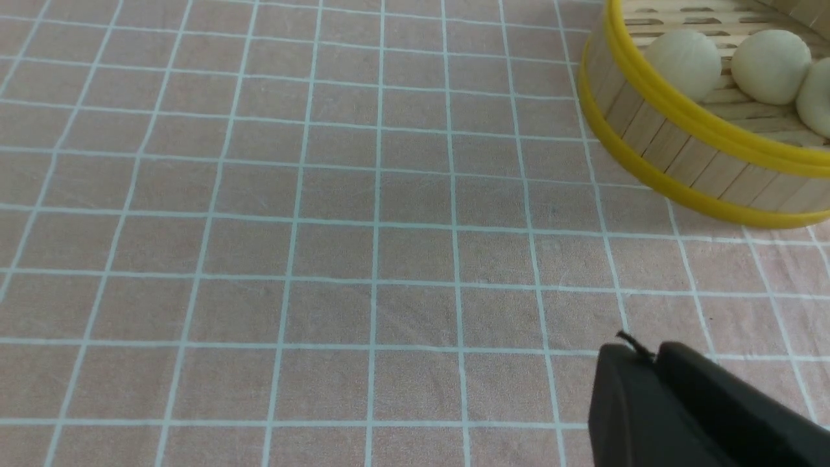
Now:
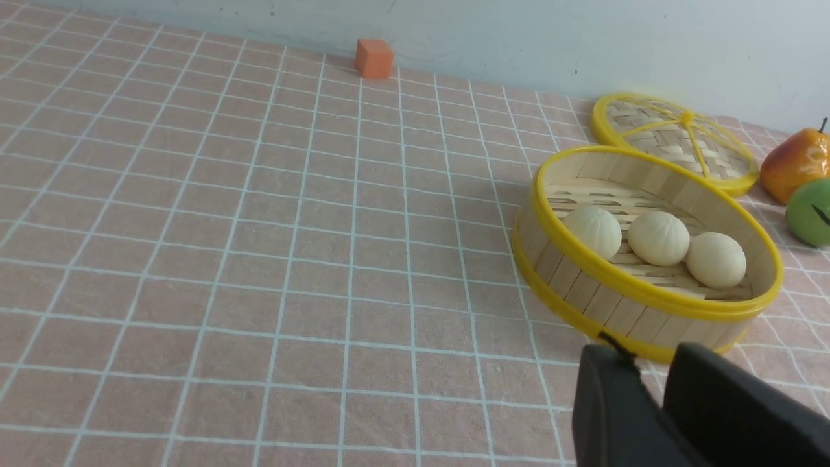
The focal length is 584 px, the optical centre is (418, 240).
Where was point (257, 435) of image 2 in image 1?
[277, 337]
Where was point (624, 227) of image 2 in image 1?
[724, 53]
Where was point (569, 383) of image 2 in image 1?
[642, 259]
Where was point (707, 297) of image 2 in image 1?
[826, 141]
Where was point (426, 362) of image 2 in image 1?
[470, 243]
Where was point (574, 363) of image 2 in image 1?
[650, 235]
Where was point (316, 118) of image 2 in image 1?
out of view
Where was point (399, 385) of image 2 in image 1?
[438, 272]
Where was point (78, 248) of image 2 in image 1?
[64, 126]
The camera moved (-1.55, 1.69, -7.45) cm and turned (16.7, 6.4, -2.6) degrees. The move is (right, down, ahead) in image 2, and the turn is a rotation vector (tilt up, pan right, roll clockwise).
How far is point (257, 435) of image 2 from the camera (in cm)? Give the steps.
Match in image 1: (277, 337)
Lens distortion: small
Without the rotation = (277, 337) rotated by (-16.7, -6.4, 2.6) degrees = (178, 525)
Shift in y = 525 − 435 = 90 px
Pixels from centre = 525 − 240 = 285 px
Depth = (focal length × move down − pixels from centre × move ahead) ÷ shift = (584 × 1.69 − 285 × (-7.45)) ÷ 90 = (986.96 − (-2123.25)) ÷ 90 = 3110.21 ÷ 90 = 34.6 cm
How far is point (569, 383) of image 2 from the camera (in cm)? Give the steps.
Match in image 1: (642, 259)
Lens distortion: small
Without the rotation = (642, 259) rotated by (-16.7, -6.4, 2.6) degrees = (575, 441)
Shift in y = 441 − 383 = 58 px
Pixels from centre = 441 − 240 = 201 px
Depth = (focal length × move down − pixels from centre × move ahead) ÷ shift = (584 × 1.69 − 201 × (-7.45)) ÷ 58 = (986.96 − (-1497.45)) ÷ 58 = 2484.41 ÷ 58 = 42.8 cm
